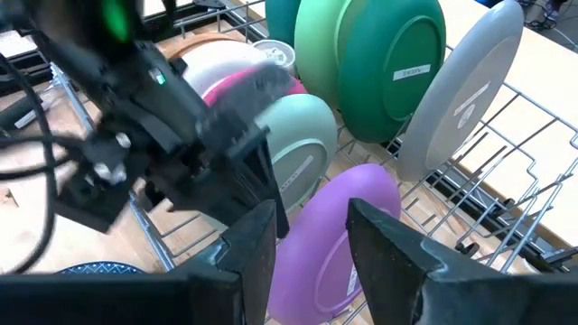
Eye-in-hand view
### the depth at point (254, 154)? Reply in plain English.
Point (254, 154) has a depth from the camera of 0.199 meters.

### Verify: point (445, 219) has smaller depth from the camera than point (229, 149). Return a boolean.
false

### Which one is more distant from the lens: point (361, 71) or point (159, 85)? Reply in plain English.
Of point (361, 71) and point (159, 85), the one with the larger depth is point (361, 71).

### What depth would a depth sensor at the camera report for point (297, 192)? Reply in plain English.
Relative to the camera, point (297, 192) sits at a depth of 0.338 meters.

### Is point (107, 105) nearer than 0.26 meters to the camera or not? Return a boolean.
true

